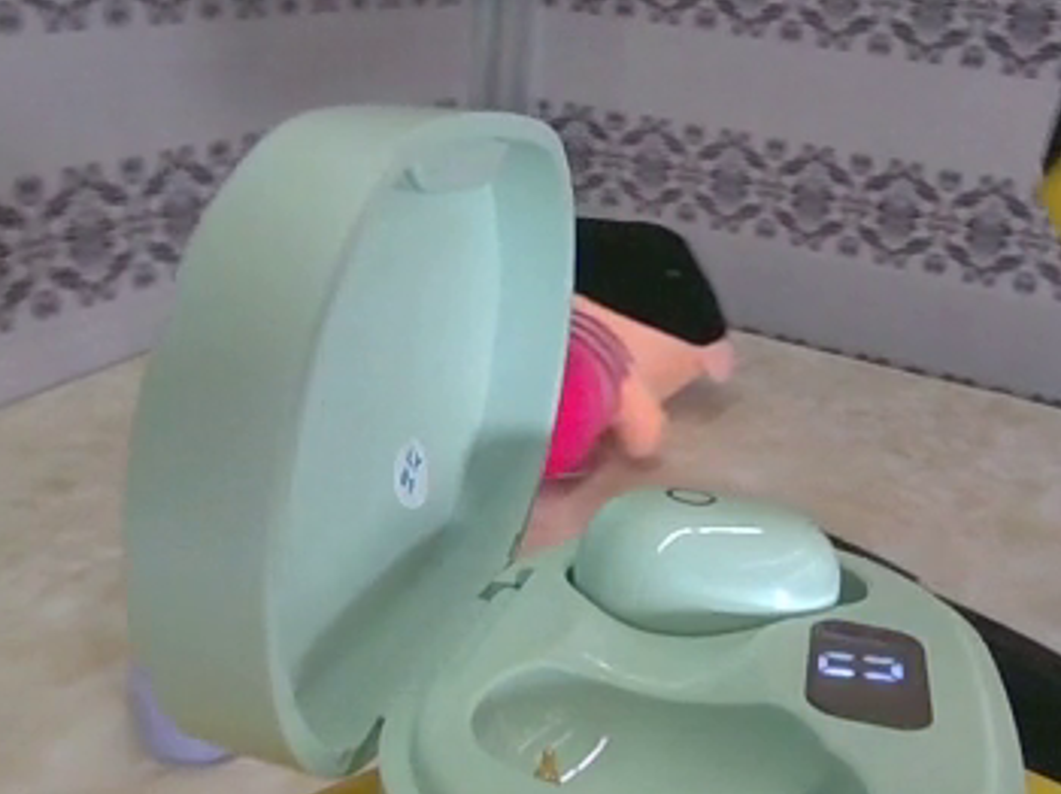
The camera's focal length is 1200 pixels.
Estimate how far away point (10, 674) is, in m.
0.384
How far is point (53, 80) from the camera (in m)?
0.548
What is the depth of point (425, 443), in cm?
9.1
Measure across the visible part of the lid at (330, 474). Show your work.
True size ≈ 3.8 cm
Opposite edges: (260, 756), (421, 112)
Size in pixels = √((421 - 260)² + (756 - 112)²) = 664 px
